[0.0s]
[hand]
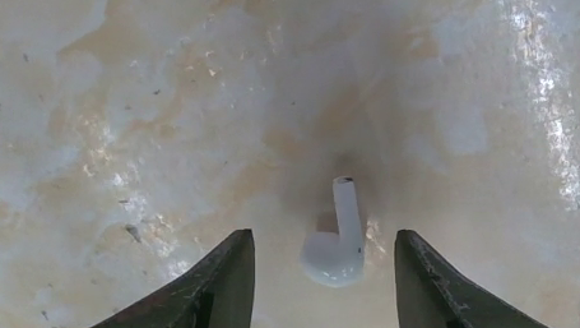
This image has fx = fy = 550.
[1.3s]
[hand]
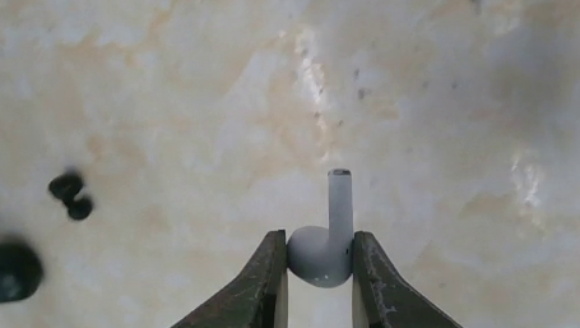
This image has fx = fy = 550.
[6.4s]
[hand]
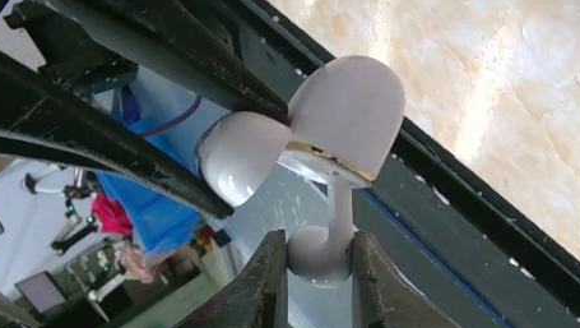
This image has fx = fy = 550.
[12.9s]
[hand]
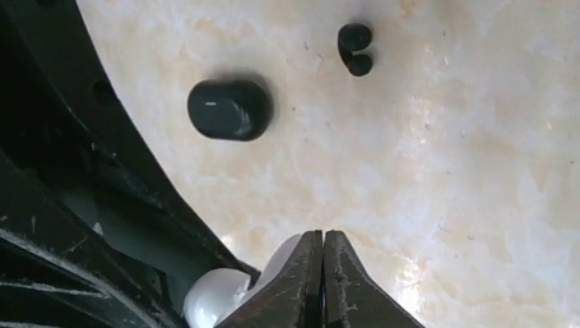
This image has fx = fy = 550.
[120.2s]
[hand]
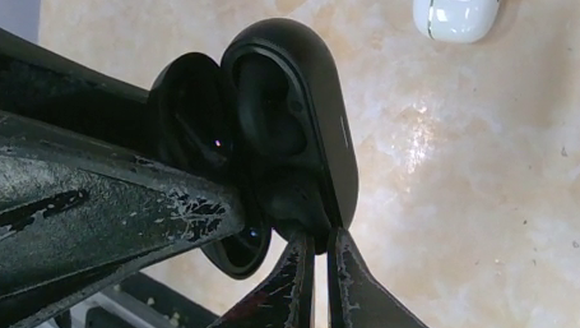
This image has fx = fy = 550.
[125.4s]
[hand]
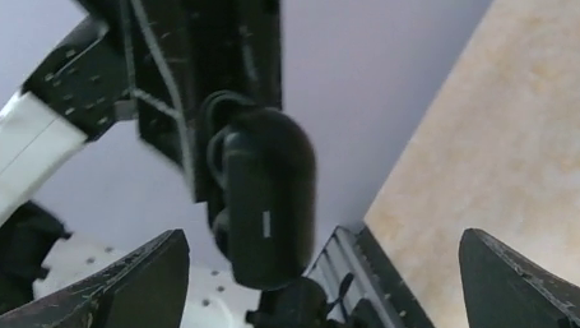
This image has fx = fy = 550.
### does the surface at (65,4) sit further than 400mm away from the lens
Yes.

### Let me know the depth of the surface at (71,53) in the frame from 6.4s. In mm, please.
Approximately 454mm.

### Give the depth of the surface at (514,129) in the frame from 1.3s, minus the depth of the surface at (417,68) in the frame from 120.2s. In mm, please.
-135mm.

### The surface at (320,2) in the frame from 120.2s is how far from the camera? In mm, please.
Approximately 353mm.

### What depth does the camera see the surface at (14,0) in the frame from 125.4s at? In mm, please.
Approximately 718mm.

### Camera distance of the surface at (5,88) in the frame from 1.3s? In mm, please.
Approximately 318mm.

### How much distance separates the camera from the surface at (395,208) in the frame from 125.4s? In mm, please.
Approximately 711mm.

